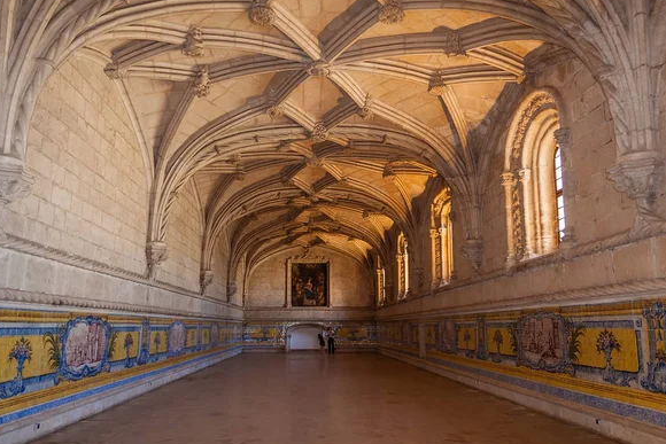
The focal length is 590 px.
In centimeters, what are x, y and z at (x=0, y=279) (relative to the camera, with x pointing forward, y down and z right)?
(639, 63, -363)

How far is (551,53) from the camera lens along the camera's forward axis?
874cm

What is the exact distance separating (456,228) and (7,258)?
10289mm

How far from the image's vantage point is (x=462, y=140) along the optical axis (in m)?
12.4

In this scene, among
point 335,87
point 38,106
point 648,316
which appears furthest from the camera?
point 335,87

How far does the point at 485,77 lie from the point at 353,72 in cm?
248

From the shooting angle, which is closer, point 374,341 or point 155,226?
point 155,226

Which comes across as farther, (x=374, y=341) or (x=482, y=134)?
(x=374, y=341)

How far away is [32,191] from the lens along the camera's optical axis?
23.7ft

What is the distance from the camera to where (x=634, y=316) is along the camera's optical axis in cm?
654

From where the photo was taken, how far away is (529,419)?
8230 millimetres

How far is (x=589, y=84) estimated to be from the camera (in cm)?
782

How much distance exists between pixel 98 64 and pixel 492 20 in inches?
247

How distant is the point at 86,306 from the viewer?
28.8 feet

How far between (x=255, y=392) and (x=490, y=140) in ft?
22.4

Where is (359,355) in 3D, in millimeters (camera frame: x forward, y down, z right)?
(26170, 5932, 1201)

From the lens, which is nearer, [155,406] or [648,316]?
[648,316]

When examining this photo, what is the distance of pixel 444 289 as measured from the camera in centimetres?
1526

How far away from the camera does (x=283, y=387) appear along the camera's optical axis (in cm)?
1247

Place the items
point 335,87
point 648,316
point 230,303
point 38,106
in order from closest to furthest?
point 648,316, point 38,106, point 335,87, point 230,303

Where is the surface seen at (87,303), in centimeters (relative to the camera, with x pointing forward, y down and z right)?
(878, 122, -368)

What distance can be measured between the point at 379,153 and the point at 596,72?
353 inches

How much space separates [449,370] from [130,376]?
750 centimetres
